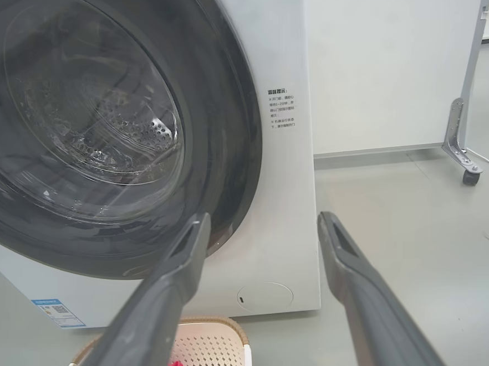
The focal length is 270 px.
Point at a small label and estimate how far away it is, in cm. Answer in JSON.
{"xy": [281, 99], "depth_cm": 31.7}
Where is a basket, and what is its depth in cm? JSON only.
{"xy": [212, 348], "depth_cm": 47.0}
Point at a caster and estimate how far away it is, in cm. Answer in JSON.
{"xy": [470, 178], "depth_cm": 86.0}
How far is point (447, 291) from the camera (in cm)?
58.3
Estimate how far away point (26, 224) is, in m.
0.411
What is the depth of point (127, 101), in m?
0.360
